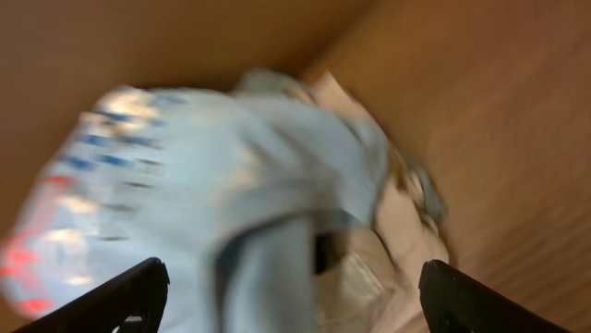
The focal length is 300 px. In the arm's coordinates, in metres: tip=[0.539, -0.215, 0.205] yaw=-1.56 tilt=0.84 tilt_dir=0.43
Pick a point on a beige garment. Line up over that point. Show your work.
Beige garment: at (407, 231)
Spot straight below the gripper: (382, 267)
Error right in the picture ≈ 0.021 m
Error up in the picture ≈ 0.030 m
Picture right, in the arm's axes = (cos(yaw), sin(yaw)) = (cos(-1.56), sin(-1.56)) = (0.011, -1.000)
Picture up, in the arm's axes = (-sin(yaw), cos(yaw)) = (1.000, 0.011)
Move = error right * picture right + error up * picture up = 0.021 * (0.011, -1.000) + 0.030 * (1.000, 0.011) = (0.030, -0.021) m
New position = tip + move = (0.539, -0.215) + (0.030, -0.021) = (0.569, -0.236) m
Distance to move = sqrt(0.030^2 + (-0.021)^2) = 0.037 m
Lined up before the move (within 0.02 m)? 0.037 >= 0.02, so no
